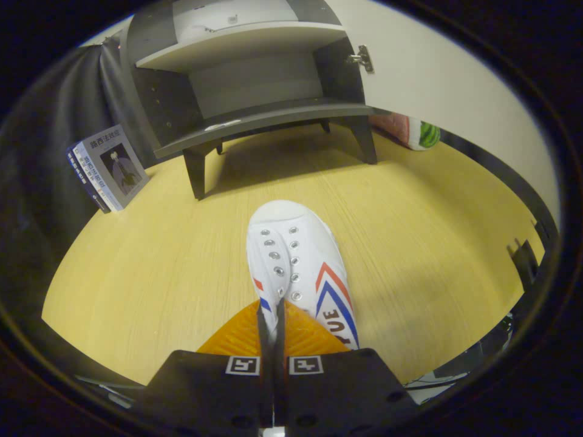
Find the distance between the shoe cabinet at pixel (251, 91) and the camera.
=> Approximately 440 mm
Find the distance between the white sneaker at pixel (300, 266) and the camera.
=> Approximately 161 mm
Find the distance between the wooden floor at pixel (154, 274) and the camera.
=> Approximately 220 mm
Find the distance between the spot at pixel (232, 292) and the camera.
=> Approximately 192 mm
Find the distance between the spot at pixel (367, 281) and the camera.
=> Approximately 178 mm
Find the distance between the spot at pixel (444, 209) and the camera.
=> Approximately 235 mm
